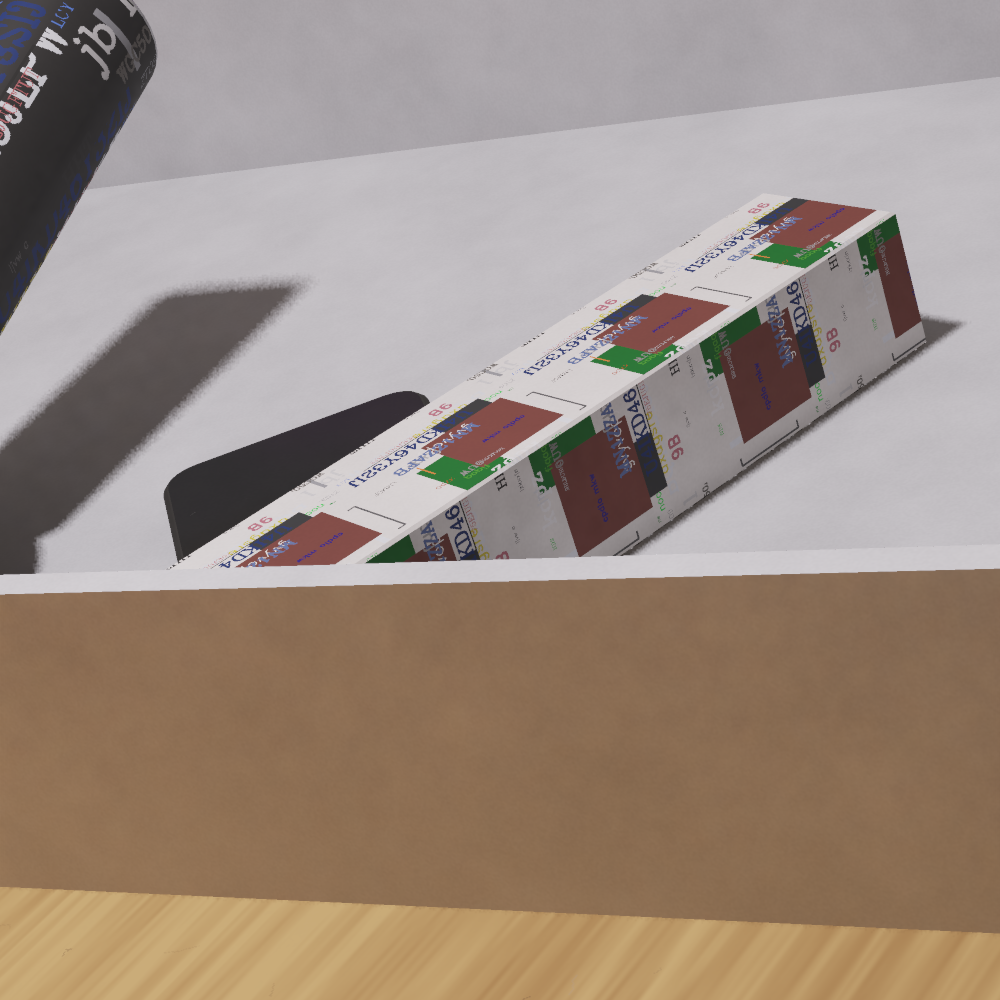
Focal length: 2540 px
Input: Can you see whether the spot at 150,572 or the box seen at 617,404 is farther from the camera?
[a] the spot at 150,572 [b] the box seen at 617,404
Output: [b] the box seen at 617,404
Input: Let me know the depth of the spot at 66,421.
[a] 76.2 cm [b] 110.4 cm
Output: [a] 76.2 cm
Input: What is the direct line distance between the spot at 385,627 and the spot at 356,560?
[a] 4.6 cm [b] 8.5 cm
Output: [b] 8.5 cm
Input: how far between the box seen at 617,404 and the spot at 938,413
[a] 2.3 cm [b] 4.4 cm [c] 8.2 cm [d] 1.3 cm
Output: [c] 8.2 cm
Input: how far away is the spot at 938,413 from the camera in this shot
[a] 60.6 cm [b] 101.8 cm
Output: [a] 60.6 cm
